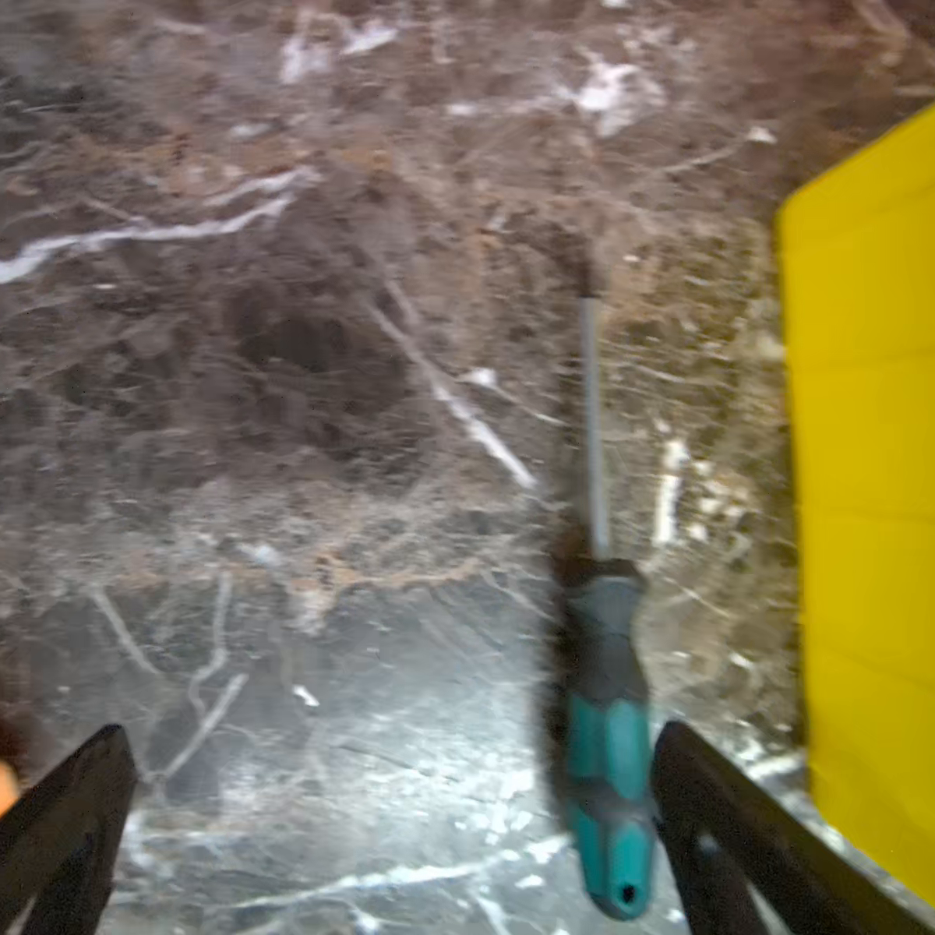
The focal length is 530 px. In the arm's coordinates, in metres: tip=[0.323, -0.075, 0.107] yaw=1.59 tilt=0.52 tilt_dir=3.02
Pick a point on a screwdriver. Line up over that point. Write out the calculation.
Screwdriver: at (609, 803)
Where the gripper would land: (366, 624)
Error right in the picture ≈ 0.075 m
Error up in the picture ≈ -0.046 m
Picture right, in the arm's axes = (cos(yaw), sin(yaw)) = (cos(1.59), sin(1.59)) = (-0.019, 1.000)
Picture up, in the arm's axes = (-sin(yaw), cos(yaw)) = (-1.000, -0.019)
Move = error right × picture right + error up × picture up = 0.075 × (-0.019, 1.000) + (-0.046) × (-1.000, -0.019) = (0.045, 0.076) m
Target = tip + move = (0.323, -0.075) + (0.045, 0.076) = (0.368, 0.001) m
Length of the move = √(0.045² + 0.076²) = 0.088 m
Lined up before moving (within 0.02 m)? 0.088 ≥ 0.02, so no
